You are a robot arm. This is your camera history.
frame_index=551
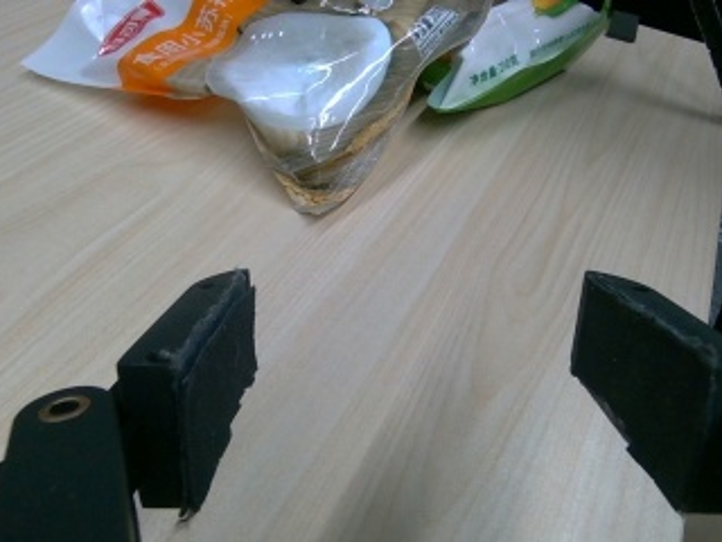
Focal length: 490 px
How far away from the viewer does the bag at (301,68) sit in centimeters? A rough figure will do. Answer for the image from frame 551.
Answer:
22 cm
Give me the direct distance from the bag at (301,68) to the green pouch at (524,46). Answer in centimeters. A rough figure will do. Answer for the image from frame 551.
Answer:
12 cm
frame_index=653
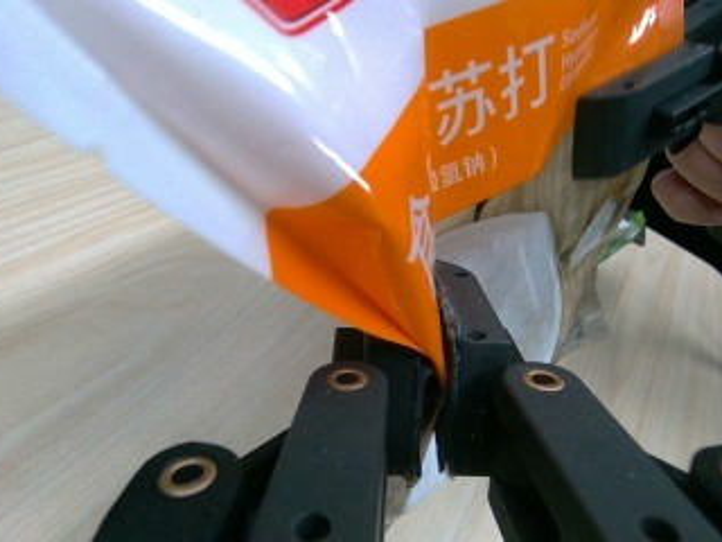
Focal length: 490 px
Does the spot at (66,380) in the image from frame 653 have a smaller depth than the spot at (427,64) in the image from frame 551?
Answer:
Yes
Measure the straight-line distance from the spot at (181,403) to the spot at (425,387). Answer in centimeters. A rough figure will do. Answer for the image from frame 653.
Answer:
11 cm
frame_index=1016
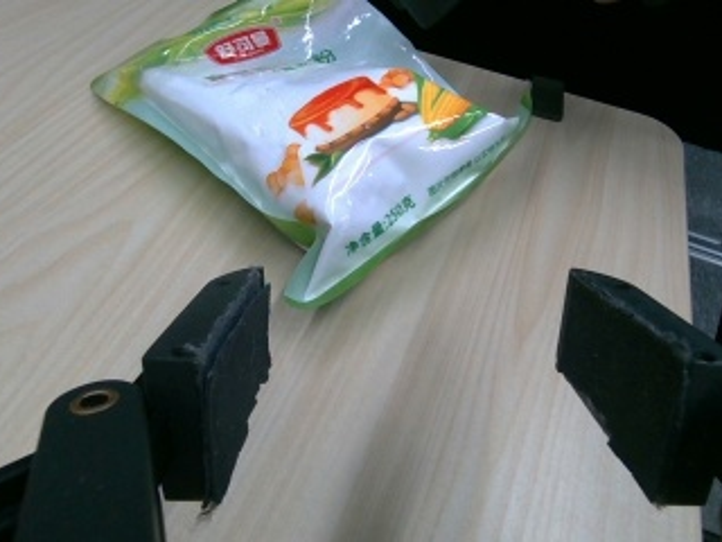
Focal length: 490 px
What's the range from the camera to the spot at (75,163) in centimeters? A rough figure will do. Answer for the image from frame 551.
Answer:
23 cm
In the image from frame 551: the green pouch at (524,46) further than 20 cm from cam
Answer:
Yes
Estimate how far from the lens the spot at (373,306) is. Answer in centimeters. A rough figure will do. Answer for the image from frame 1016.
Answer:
19 cm
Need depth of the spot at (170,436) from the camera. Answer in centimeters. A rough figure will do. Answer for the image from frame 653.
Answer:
16 cm
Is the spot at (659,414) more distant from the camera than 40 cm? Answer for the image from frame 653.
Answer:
No
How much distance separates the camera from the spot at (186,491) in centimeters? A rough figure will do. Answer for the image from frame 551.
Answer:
7 cm
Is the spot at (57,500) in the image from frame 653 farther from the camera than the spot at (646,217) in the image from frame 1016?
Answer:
No
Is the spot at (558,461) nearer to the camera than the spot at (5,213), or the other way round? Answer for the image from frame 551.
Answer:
The spot at (558,461)
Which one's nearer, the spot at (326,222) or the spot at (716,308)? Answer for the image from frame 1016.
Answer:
The spot at (326,222)
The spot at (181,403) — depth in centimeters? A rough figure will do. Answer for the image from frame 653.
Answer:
16 cm
